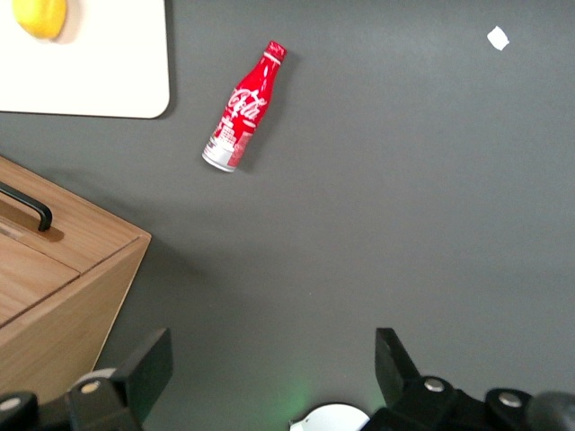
Input: Distance, pixel (146, 328) to pixel (245, 285) (millimeters)? No need to be exact.
Output: 209 mm
Input: farther from camera: pixel (146, 328) or pixel (396, 148)?
Output: Pixel (146, 328)
Input: How far into the scene is pixel (360, 313), counting from the camera (millimeters)? No need to be exact.
Output: 603 mm
Input: distance from camera to pixel (245, 285) (millimeters)? No need to be exact.
Output: 599 mm
Input: What distance is pixel (226, 313) from the camera at (millimeters)? No need to be exact.
Output: 616 mm
Input: how far apart pixel (365, 285) and pixel (102, 157)
Answer in millimeters. No need to be exact.
Output: 478 mm
Input: Please estimate how far pixel (360, 313) lies from pixel (226, 313). Answer in millimeters. No need to be exact.
Output: 236 mm
